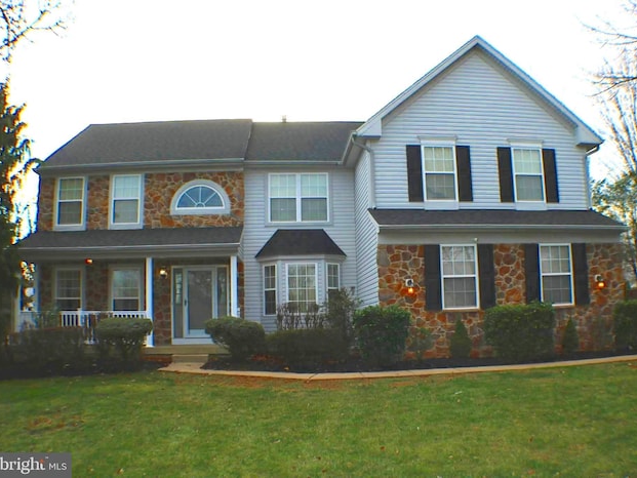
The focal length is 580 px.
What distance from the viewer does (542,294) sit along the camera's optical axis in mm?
13780

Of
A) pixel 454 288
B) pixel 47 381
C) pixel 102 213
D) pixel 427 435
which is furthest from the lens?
pixel 102 213

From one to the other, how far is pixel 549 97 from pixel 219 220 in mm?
9281

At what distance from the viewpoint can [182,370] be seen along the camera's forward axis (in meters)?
11.9

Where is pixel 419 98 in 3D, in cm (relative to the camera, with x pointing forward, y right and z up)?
(1455, 252, 351)

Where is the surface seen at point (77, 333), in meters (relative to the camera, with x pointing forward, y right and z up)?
(12.22, -5.05, -1.99)

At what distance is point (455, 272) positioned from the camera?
13.5 metres

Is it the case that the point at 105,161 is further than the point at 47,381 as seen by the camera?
Yes

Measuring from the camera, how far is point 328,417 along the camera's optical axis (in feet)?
26.1

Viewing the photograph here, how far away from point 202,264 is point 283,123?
6.18 meters

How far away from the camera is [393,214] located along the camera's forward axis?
44.7 feet

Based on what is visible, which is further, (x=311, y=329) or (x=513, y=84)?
(x=513, y=84)

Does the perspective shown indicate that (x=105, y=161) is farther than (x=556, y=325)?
Yes

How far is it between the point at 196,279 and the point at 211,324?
11.9 feet

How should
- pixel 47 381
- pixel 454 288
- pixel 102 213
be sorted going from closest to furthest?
pixel 47 381
pixel 454 288
pixel 102 213

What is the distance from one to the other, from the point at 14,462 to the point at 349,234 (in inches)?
427

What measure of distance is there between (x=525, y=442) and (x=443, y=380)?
11.1 feet

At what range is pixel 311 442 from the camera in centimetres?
701

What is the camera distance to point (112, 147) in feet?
56.7

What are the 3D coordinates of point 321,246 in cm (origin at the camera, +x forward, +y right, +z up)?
(1556, 8, -21)

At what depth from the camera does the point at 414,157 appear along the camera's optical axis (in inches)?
560

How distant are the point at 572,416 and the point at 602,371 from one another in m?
3.08

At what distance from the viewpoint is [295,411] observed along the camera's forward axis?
8.35 metres
